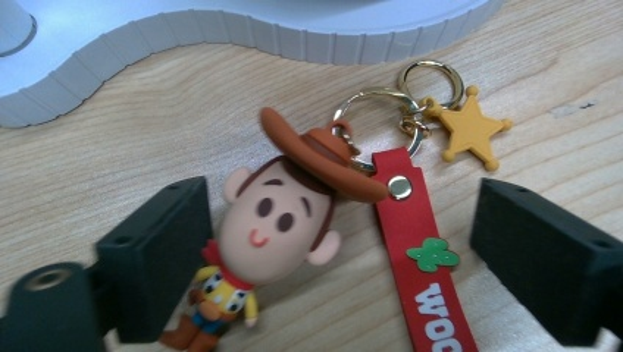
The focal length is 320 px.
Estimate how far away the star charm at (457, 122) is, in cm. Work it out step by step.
Actual size: about 2.6 cm
Edges: (423, 114), (497, 132)
Size in the image = sqrt((497 - 423)^2 + (132 - 114)^2) = 76 px
Depth = focal length * actual size / size in the image = 320 * 2.6 / 76 = 10.9 cm
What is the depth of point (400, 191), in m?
0.099
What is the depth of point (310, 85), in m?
0.118
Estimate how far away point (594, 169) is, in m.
0.108
